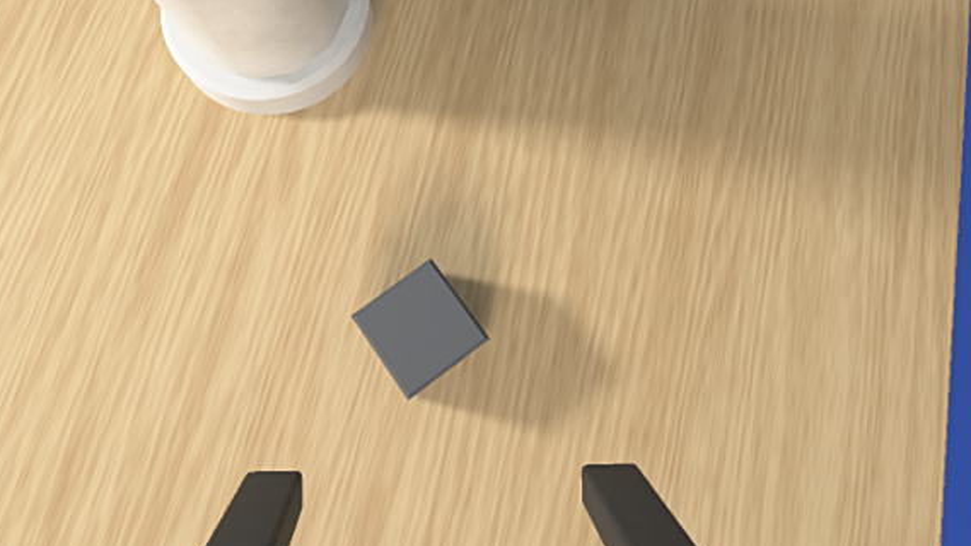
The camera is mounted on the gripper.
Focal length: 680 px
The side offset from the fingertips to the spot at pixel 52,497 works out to fourteen centimetres left.
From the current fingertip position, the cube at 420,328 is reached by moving zero centimetres left, two centimetres up and eight centimetres forward.
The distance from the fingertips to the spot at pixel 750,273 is eighteen centimetres.
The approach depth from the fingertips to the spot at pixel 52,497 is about ten centimetres.
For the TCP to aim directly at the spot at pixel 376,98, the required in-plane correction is two centimetres left and ten centimetres up.
